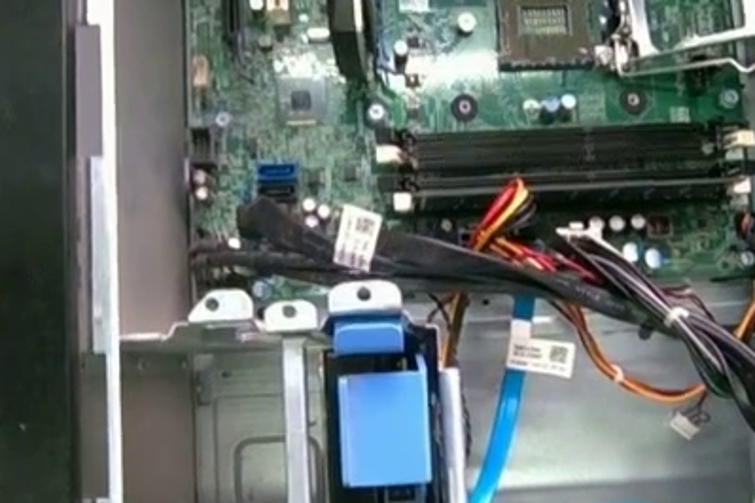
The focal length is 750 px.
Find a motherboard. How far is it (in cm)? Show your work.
Location: (415, 6)
Opposite edges: (190, 54), (725, 54)
Span in the image = 725 - 190 = 535 px
Actual span ≈ 23.5 cm
Distance from the camera = focal length * actual span / span in the image = 750 * 23.5 / 535 = 32.9 cm
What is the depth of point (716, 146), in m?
0.317
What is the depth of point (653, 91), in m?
0.332
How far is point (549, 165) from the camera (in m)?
0.323
